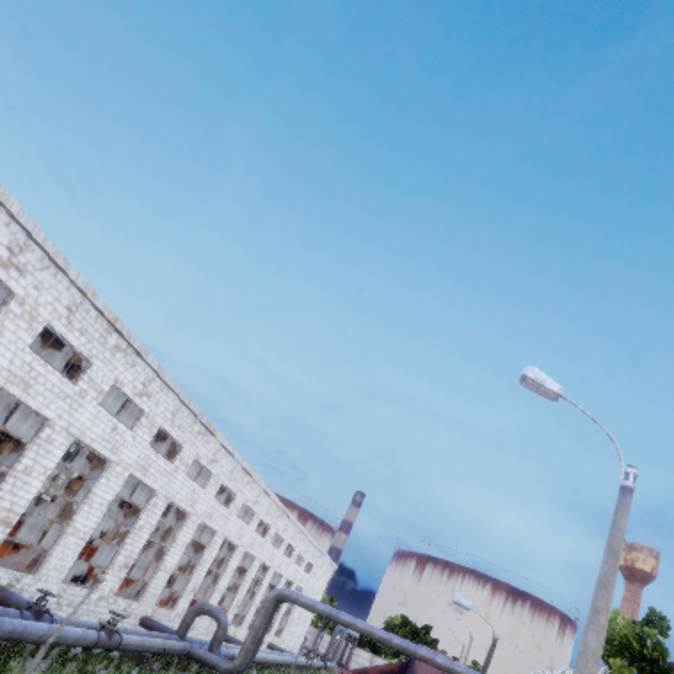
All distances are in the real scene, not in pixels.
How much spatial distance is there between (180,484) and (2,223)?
57.0ft

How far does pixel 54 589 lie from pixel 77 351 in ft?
34.5

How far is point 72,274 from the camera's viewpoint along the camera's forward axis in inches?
810

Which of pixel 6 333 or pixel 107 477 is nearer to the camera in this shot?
pixel 6 333

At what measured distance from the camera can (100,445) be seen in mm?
24663

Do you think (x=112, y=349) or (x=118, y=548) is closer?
(x=112, y=349)

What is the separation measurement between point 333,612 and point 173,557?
34.8 ft

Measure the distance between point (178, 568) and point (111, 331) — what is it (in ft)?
160

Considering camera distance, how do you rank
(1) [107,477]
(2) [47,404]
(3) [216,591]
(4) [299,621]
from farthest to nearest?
(4) [299,621] → (3) [216,591] → (1) [107,477] → (2) [47,404]

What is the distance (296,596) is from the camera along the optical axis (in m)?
28.0

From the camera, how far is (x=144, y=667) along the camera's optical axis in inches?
940

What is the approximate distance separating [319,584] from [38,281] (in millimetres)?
55531

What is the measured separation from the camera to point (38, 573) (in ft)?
77.2

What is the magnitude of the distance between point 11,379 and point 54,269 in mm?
3877

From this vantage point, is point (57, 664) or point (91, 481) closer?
point (57, 664)

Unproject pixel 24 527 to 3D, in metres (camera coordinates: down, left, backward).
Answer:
(13.63, 21.64, -41.80)

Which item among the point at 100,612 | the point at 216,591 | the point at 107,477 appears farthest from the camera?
the point at 216,591

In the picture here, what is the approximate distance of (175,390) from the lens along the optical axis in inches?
1097

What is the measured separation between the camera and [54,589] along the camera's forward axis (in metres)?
24.6

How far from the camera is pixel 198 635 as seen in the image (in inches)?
1531

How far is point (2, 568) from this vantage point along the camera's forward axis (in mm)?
21885

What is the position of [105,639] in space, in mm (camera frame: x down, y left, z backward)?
(11016, 8193, -20866)

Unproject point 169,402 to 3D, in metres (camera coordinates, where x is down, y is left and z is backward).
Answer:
(3.34, 7.83, -28.25)
